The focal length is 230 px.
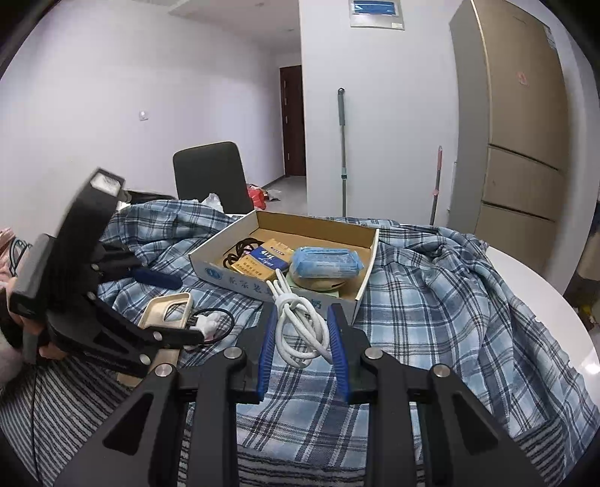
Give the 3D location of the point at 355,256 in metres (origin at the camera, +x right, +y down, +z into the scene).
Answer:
(0.070, 0.008, 0.279)

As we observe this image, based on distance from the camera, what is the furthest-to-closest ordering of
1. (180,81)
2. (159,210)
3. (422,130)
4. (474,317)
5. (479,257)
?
(180,81)
(422,130)
(159,210)
(479,257)
(474,317)

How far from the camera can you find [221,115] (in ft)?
7.410

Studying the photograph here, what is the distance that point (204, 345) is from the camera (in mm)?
220

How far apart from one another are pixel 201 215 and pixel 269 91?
12.192 ft

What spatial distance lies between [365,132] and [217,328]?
1.339 m

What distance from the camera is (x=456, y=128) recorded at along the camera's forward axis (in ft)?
3.213

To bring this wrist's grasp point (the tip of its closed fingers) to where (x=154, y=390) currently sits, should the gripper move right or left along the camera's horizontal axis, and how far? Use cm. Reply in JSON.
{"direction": "left", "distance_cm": 4.9}

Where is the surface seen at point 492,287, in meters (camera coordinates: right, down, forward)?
(0.257, 0.050, 0.222)

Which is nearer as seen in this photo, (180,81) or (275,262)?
(275,262)

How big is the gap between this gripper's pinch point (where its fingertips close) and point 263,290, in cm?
15.0

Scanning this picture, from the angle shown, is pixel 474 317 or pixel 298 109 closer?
pixel 474 317

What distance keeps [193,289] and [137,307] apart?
0.095 meters

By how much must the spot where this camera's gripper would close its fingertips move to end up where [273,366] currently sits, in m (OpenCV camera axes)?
(-0.025, 0.076, 0.074)

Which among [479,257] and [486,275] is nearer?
[486,275]

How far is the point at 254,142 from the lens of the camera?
304.7cm

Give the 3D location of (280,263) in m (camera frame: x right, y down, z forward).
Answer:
(-0.026, 0.019, 0.320)

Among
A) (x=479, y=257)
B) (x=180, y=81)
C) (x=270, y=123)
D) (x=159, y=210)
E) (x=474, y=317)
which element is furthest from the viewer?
(x=270, y=123)

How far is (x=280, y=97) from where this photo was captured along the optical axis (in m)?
3.522

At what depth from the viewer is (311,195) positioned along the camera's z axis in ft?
4.936

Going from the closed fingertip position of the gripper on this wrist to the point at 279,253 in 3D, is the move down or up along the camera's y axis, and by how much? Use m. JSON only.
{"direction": "up", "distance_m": 0.032}

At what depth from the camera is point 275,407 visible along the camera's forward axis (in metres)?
0.159

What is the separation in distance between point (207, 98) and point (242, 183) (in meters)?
1.634

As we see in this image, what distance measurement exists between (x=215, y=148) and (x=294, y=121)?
324.9 cm

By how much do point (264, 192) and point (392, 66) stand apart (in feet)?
7.653

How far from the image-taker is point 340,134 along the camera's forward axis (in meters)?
1.256

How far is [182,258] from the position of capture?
1.257 feet
